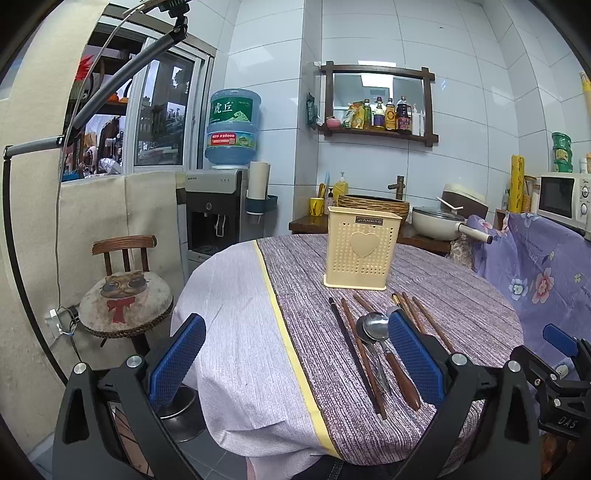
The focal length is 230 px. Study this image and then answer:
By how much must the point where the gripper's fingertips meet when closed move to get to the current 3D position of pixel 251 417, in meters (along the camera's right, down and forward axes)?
(-0.044, 0.131, 0.043)

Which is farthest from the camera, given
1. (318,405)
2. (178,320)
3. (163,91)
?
(163,91)

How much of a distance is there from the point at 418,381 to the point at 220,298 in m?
0.359

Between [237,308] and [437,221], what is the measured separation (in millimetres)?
904

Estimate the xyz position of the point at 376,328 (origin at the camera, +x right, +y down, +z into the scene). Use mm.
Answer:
(113, 114, 291)

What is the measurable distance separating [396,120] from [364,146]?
283 mm

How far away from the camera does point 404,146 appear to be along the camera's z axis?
1.206 metres

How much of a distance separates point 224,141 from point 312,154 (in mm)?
583

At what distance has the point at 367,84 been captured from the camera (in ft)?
3.797

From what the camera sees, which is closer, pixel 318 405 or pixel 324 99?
pixel 318 405

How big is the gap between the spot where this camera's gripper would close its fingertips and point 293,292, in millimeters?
291

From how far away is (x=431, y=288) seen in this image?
1.462ft

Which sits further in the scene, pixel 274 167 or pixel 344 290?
pixel 274 167

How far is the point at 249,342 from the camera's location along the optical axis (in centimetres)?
27.8

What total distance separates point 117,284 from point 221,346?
1.835 feet

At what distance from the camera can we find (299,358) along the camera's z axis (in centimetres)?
25.5

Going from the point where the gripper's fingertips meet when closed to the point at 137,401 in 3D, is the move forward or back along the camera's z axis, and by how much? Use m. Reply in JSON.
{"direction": "back", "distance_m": 0.087}

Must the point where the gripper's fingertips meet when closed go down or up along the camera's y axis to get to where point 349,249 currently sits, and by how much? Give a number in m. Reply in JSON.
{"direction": "up", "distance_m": 0.033}

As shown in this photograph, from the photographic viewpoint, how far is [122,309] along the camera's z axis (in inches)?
17.51

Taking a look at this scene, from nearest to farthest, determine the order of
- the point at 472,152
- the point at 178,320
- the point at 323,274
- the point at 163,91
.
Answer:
the point at 178,320 → the point at 323,274 → the point at 163,91 → the point at 472,152

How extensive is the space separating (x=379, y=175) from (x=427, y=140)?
0.398 meters

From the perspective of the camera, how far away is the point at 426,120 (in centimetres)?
107.5

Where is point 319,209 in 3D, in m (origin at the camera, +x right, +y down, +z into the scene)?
(0.139, -0.228, 1.337)

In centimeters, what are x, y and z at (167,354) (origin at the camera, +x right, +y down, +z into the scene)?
(-5.0, 4.1, 7.1)

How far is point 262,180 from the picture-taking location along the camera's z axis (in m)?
0.944

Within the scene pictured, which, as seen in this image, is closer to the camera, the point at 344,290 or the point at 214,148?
the point at 344,290

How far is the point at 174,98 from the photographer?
874mm
